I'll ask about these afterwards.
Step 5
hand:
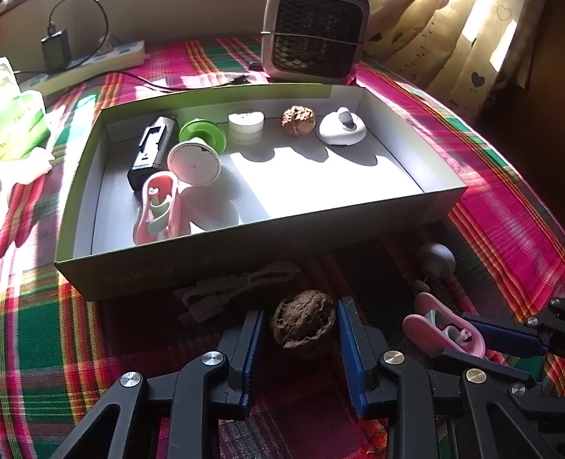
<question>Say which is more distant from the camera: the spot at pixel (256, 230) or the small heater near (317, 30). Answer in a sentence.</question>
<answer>Of the pair the spot at pixel (256, 230) and the small heater near (317, 30), the one farther out is the small heater near (317, 30).</answer>
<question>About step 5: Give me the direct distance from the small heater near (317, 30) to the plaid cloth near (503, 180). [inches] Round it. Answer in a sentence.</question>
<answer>In the real scene, the small heater near (317, 30) and the plaid cloth near (503, 180) are separated by 11in, point to point.</answer>
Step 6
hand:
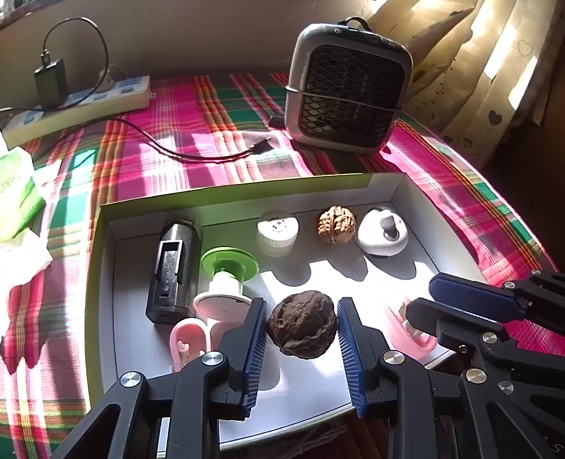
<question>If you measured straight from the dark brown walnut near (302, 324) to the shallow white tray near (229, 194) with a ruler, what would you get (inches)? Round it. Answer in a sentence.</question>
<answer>Taking depth into account, the dark brown walnut near (302, 324) and the shallow white tray near (229, 194) are 4in apart.</answer>
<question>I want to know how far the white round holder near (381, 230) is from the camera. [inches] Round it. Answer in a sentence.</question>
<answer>The white round holder near (381, 230) lies at roughly 8in from the camera.</answer>
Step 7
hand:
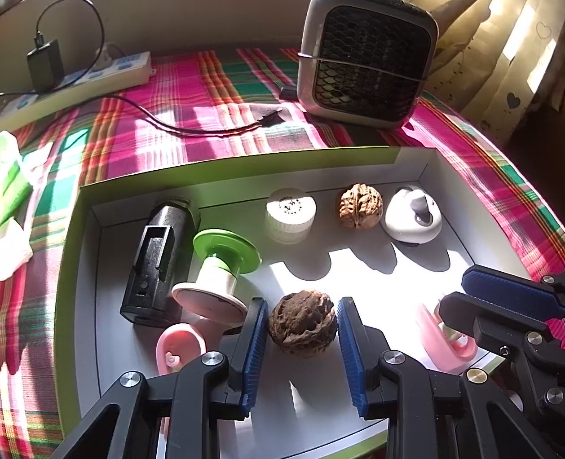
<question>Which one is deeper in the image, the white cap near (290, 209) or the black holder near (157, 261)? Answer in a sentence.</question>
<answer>Between the white cap near (290, 209) and the black holder near (157, 261), the one that lies farther from the camera is the white cap.</answer>
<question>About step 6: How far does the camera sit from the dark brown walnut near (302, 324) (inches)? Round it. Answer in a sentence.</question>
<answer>The distance between the camera and the dark brown walnut near (302, 324) comes out to 4in.</answer>
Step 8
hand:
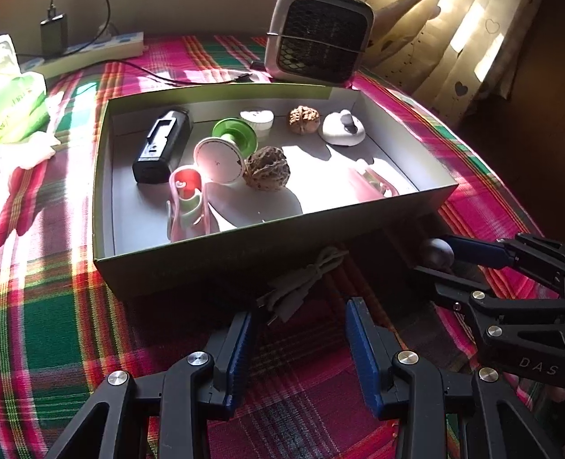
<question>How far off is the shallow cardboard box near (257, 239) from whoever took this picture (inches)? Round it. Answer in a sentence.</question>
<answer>In camera coordinates, the shallow cardboard box near (257, 239) has a depth of 5in.</answer>
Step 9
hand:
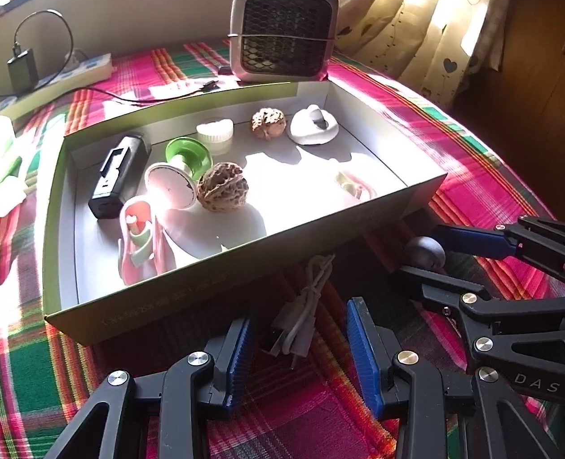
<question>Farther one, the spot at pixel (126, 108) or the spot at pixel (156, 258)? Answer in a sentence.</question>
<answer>Of the spot at pixel (126, 108) and the spot at pixel (156, 258), the one with the larger depth is the spot at pixel (126, 108).</answer>
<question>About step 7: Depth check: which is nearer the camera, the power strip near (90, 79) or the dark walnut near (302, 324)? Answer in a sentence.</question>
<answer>Depth-wise, of the power strip near (90, 79) and the dark walnut near (302, 324), the nearer is the dark walnut.</answer>
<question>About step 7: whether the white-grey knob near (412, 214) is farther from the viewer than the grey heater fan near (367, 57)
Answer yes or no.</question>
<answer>no</answer>
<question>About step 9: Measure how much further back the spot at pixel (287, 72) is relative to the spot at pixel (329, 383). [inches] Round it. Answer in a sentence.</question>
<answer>Behind the spot at pixel (329, 383), at a greater camera distance, sits the spot at pixel (287, 72), by 7in.</answer>
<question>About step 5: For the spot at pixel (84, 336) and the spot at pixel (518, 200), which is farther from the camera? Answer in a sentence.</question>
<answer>Of the spot at pixel (84, 336) and the spot at pixel (518, 200), the one with the larger depth is the spot at pixel (518, 200).</answer>
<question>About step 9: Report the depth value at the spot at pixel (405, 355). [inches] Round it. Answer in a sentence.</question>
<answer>From where the picture was taken, the spot at pixel (405, 355) is about 3in away.</answer>
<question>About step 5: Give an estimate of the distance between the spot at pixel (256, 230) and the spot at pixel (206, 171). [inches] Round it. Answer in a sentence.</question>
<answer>The 3D distance between the spot at pixel (256, 230) and the spot at pixel (206, 171) comes to 3in.</answer>
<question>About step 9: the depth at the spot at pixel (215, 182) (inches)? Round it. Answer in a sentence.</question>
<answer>The range from the camera to the spot at pixel (215, 182) is 6in.</answer>
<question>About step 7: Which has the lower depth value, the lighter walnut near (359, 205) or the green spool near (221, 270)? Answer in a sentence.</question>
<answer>Of the lighter walnut near (359, 205) and the green spool near (221, 270), nearest the camera position is the green spool.</answer>
